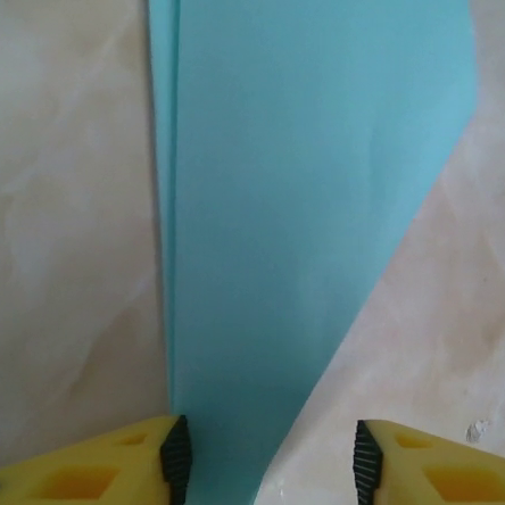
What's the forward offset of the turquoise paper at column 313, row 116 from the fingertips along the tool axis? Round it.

4 centimetres

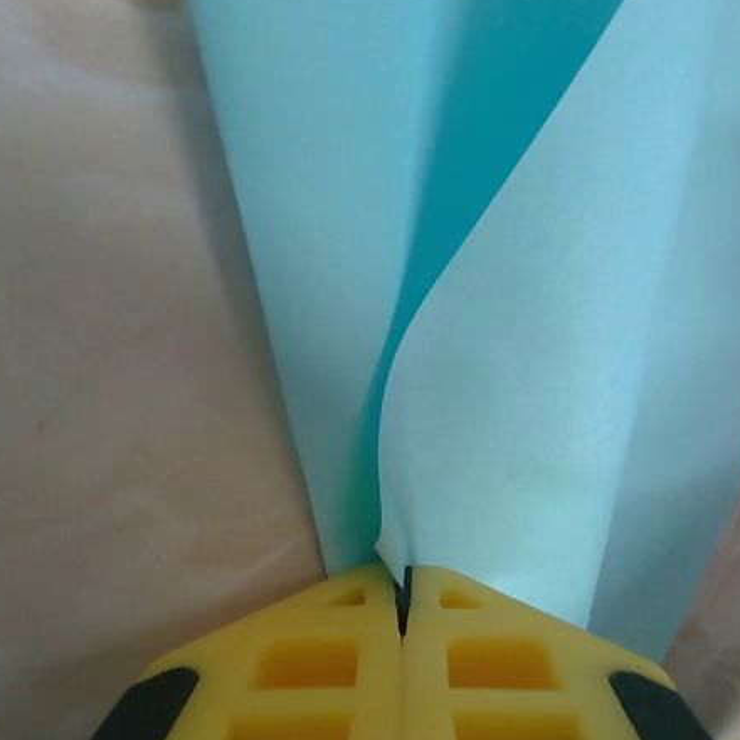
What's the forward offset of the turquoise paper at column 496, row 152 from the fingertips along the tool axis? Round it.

2 centimetres

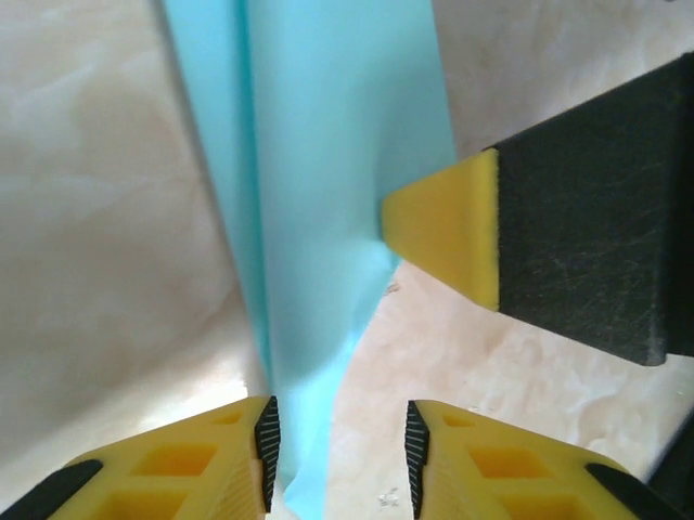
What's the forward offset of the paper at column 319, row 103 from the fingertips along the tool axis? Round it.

5 centimetres

